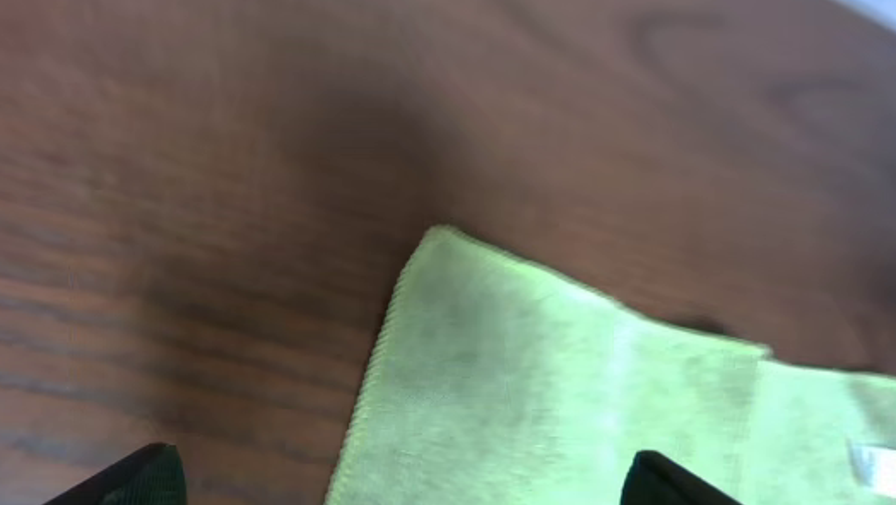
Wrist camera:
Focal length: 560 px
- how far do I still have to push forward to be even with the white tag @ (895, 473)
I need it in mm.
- about 129 mm
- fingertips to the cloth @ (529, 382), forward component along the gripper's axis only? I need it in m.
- about 0.10 m
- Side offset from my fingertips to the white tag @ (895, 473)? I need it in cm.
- right by 24 cm
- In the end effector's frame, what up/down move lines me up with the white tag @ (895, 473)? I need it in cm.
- down by 13 cm
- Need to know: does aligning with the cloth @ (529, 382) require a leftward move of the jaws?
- no
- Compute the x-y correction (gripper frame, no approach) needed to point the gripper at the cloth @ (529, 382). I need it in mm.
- right by 50 mm; down by 55 mm
